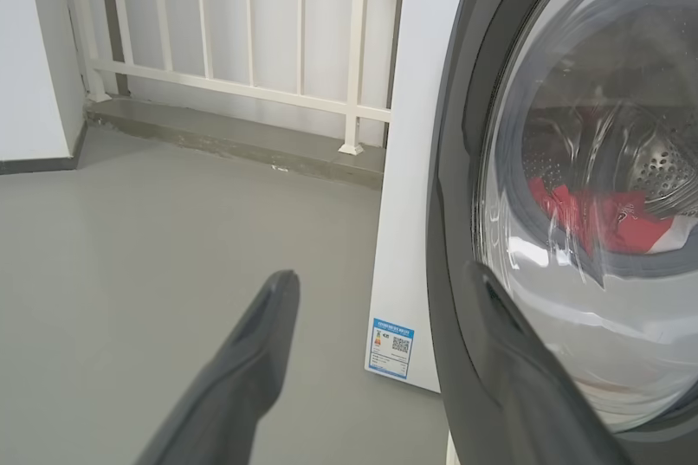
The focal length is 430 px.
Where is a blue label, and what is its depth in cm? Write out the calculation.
Position in the image: (391, 347)
Edges: (369, 346), (411, 352)
Span in the image = sqrt((411 - 369)^2 + (352 - 346)^2) = 42 px
Actual span: about 6.2 cm
Distance from the camera = focal length * actual span / span in the image = 430 * 6.2 / 42 = 63.5 cm
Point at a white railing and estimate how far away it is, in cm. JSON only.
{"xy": [246, 29], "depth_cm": 118.2}
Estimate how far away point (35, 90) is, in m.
0.966
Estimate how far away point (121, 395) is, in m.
0.576
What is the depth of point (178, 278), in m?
0.795
